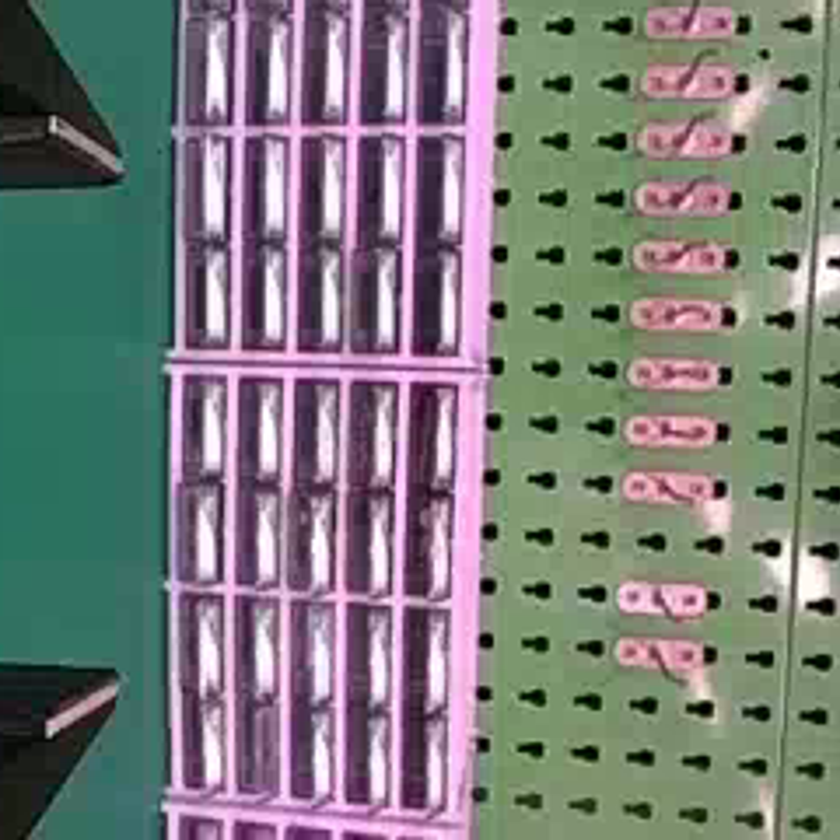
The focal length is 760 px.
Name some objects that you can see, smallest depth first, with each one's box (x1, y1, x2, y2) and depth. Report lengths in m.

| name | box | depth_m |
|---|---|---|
| pink storage rack | [164, 0, 497, 840] | 0.538 |
| pink plastic hook | [640, 63, 738, 102] | 0.650 |
| pink plastic hook | [637, 122, 735, 161] | 0.653 |
| pink plastic hook | [637, 182, 732, 217] | 0.657 |
| pink plastic hook | [634, 242, 728, 276] | 0.661 |
| pink plastic hook | [630, 298, 728, 332] | 0.663 |
| pink plastic hook | [626, 357, 724, 392] | 0.666 |
| pink plastic hook | [626, 416, 721, 448] | 0.669 |
| pink plastic hook | [623, 472, 721, 504] | 0.671 |
| pink plastic hook | [616, 637, 704, 679] | 0.676 |
| pink plastic hook | [616, 581, 707, 620] | 0.678 |

